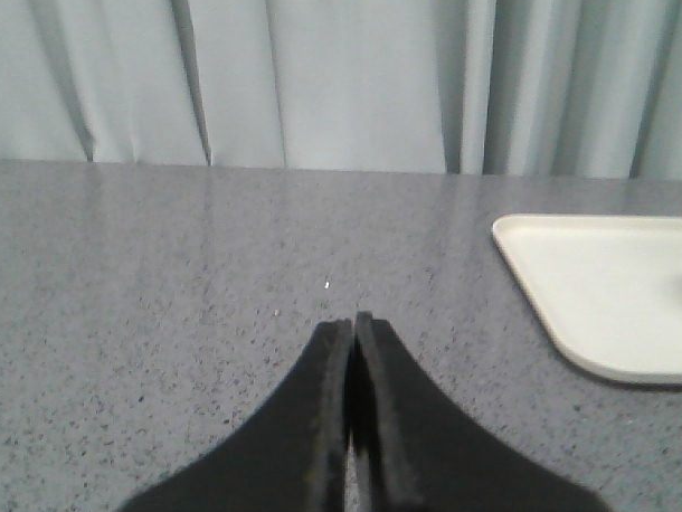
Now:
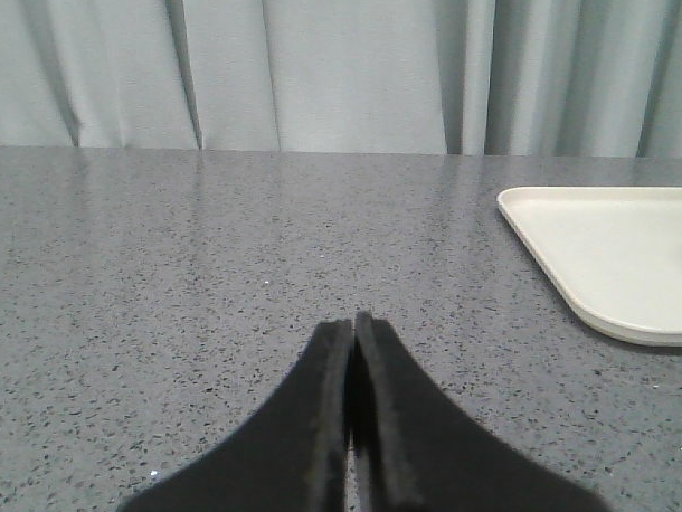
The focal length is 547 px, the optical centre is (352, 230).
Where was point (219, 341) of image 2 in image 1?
[234, 372]
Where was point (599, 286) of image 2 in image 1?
[584, 320]
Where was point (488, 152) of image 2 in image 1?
[486, 171]
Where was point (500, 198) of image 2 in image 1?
[494, 226]
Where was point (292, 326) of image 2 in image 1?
hidden
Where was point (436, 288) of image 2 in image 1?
[433, 320]
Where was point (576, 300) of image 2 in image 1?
[558, 335]
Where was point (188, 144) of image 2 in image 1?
[198, 161]
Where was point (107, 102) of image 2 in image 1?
[120, 119]
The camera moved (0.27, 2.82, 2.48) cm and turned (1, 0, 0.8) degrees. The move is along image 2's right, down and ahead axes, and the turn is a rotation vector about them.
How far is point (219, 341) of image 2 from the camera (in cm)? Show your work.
Same point in image 1: (234, 372)
Lens distortion: small
Corrected for the turn = (234, 372) rotated by (-1, 0, -0.8) degrees = (236, 384)
Disparity in y = 384 - 341 = 43 px
Pixels from centre = 384 - 230 = 154 px
Depth = (focal length * move down - pixels from centre * move ahead) / disparity = (547 * 2.82 - 154 * 2.48) / 43 = (1542.54 - 381.92) / 43 = 1160.62 / 43 = 27.0 cm
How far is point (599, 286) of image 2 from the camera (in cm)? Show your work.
Same point in image 1: (584, 320)
Lens distortion: small
Corrected for the turn = (584, 320) rotated by (-1, 0, -0.8) degrees = (586, 327)
Disparity in y = 327 - 286 = 41 px
Pixels from centre = 327 - 230 = 97 px
Depth = (focal length * move down - pixels from centre * move ahead) / disparity = (547 * 2.82 - 97 * 2.48) / 41 = (1542.54 - 240.56) / 41 = 1301.98 / 41 = 31.8 cm
